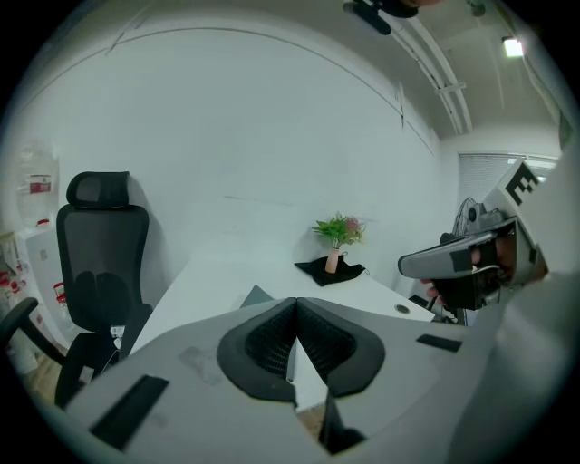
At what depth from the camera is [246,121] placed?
0.495m

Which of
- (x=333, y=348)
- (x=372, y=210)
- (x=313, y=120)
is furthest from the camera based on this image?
(x=372, y=210)

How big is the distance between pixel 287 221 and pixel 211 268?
406 mm

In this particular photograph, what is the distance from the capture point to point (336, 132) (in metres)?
0.657

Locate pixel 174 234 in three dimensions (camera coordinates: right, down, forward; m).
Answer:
(-0.515, 0.008, 0.492)

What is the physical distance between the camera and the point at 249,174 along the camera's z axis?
56.0cm

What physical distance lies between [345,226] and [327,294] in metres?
0.328

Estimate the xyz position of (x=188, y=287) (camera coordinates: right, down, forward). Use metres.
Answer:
(-0.338, 0.179, 0.365)

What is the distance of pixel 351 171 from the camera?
74.2cm

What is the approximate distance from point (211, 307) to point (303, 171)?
0.661 m

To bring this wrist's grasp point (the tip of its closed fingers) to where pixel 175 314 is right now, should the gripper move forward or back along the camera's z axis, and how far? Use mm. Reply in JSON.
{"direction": "forward", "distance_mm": 143}

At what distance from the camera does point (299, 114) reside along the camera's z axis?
56.5 cm

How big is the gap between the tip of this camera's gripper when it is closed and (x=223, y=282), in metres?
0.440

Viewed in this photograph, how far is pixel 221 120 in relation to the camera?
1.498 ft

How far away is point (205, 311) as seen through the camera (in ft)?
0.973

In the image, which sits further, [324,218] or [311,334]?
[324,218]

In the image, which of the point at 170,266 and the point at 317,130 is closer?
the point at 170,266

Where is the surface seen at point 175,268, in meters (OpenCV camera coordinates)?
(-0.546, 0.169, 0.517)

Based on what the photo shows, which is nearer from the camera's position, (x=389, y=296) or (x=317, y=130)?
(x=389, y=296)

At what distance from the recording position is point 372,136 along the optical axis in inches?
29.49

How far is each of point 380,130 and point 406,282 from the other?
1695 millimetres

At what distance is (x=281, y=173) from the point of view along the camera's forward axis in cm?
60.8

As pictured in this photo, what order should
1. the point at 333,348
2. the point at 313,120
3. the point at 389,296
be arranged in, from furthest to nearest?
1. the point at 313,120
2. the point at 389,296
3. the point at 333,348

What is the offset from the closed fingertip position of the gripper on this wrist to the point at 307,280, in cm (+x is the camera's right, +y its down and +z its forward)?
(5.7, 15.3, 46.0)

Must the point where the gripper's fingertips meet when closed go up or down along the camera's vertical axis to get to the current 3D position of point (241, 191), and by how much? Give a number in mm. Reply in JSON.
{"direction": "up", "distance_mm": 231}

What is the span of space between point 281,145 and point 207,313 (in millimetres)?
698

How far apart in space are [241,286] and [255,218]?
0.302 meters
